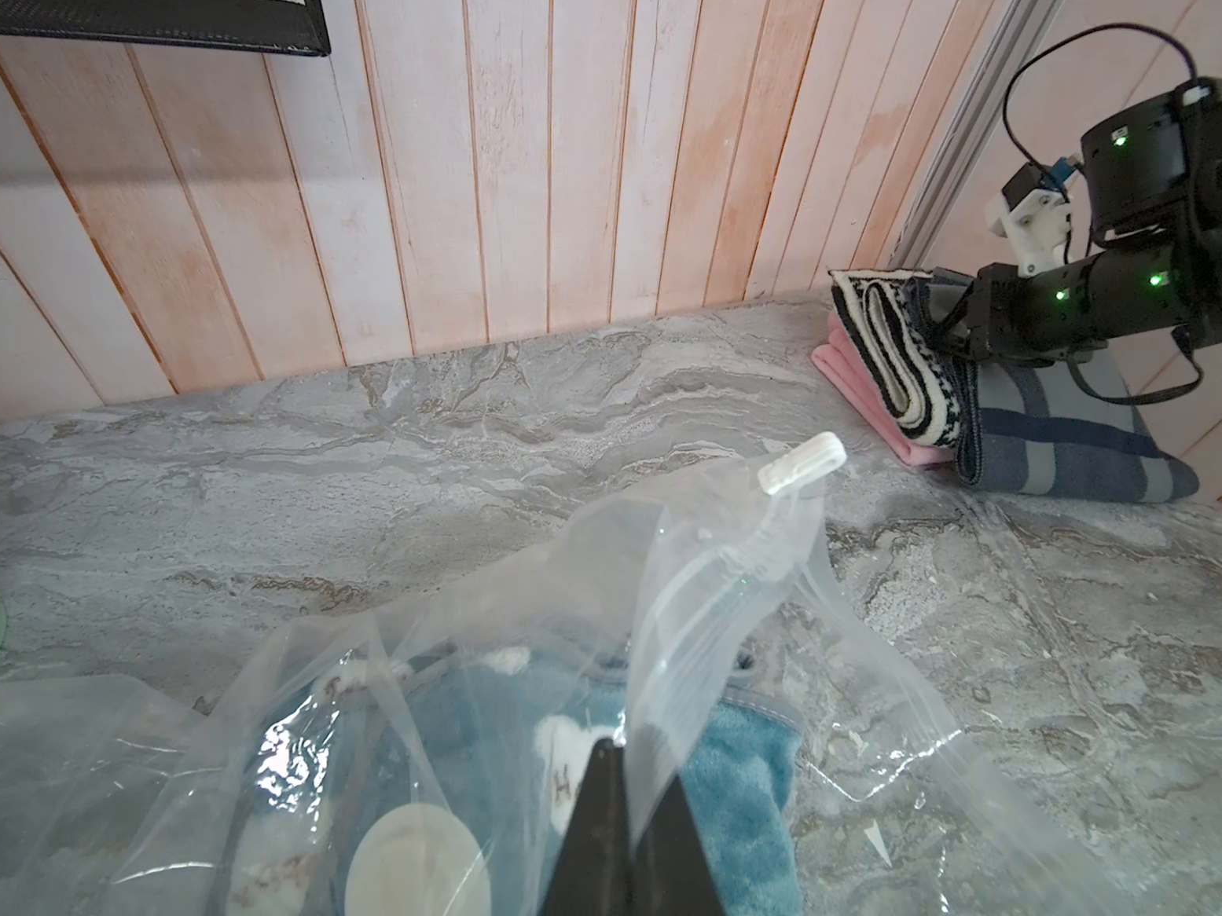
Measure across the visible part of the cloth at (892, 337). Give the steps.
True span ~ 16.7 cm
Edge pixels: (879, 272), (915, 443)
Apparent span = sqrt((915 - 879)**2 + (443 - 272)**2) = 175 px
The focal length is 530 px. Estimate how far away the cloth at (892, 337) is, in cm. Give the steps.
Depth = focal length * true span / apparent span = 530 * 16.7 / 175 = 50.6 cm
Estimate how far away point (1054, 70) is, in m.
0.595
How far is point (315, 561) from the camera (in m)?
0.353
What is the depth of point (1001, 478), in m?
0.451
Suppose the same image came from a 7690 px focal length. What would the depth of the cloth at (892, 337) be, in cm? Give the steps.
Depth = focal length * true span / apparent span = 7690 * 16.7 / 175 = 733.8 cm
